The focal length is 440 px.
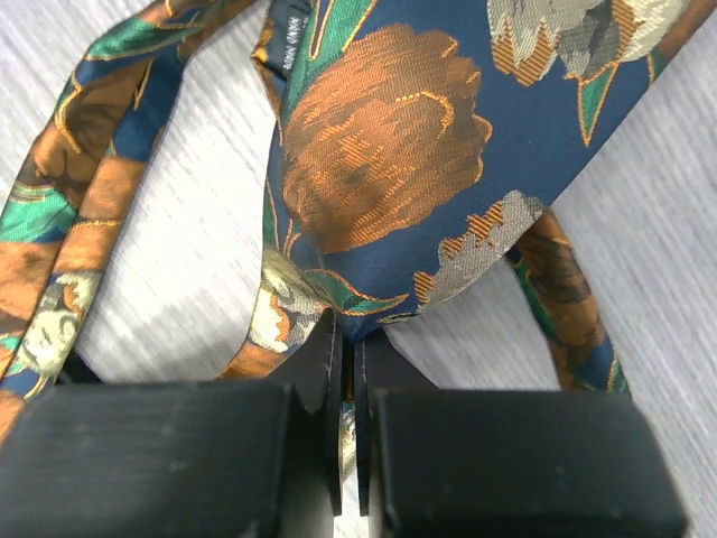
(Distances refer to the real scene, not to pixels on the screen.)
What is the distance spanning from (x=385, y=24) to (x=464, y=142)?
29 millimetres

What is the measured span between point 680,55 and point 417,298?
0.290ft

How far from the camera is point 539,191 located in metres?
0.09

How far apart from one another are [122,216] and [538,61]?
141 millimetres

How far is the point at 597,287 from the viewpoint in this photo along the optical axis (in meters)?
0.13

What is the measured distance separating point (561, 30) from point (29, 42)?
0.530 ft

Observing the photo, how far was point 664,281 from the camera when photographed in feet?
0.41

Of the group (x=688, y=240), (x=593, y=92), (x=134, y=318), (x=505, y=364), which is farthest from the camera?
(x=134, y=318)

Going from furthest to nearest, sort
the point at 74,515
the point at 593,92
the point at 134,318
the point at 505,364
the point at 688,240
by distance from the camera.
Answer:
the point at 134,318, the point at 505,364, the point at 688,240, the point at 593,92, the point at 74,515

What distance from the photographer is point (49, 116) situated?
0.15 meters

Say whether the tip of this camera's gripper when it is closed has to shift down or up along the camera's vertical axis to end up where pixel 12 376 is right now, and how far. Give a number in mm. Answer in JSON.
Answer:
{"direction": "down", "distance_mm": 24}

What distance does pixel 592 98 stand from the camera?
87 millimetres

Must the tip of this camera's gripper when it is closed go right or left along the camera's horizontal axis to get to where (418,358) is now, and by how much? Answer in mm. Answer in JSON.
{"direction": "right", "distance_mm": 23}

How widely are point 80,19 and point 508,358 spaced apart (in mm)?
175

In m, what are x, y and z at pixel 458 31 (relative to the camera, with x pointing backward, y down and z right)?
(-0.085, -0.046, 0.019)

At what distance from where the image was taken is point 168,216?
0.15 m

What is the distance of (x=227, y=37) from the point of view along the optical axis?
5.07 inches

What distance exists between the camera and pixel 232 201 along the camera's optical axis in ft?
0.48

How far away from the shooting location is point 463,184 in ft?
0.30

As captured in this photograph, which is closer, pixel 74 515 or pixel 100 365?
pixel 74 515

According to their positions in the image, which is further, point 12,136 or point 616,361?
point 12,136

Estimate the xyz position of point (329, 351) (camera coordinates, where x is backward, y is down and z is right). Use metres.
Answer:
(-0.105, 0.020, -0.007)

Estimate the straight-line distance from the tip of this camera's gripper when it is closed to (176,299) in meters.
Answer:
0.07

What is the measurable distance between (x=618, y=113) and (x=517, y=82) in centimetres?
2.2

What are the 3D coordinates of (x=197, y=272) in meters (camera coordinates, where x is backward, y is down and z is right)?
(-0.160, 0.002, -0.059)

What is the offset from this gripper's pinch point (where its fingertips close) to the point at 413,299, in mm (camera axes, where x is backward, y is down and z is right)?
(49, -11, 15)

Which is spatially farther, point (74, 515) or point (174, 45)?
point (174, 45)
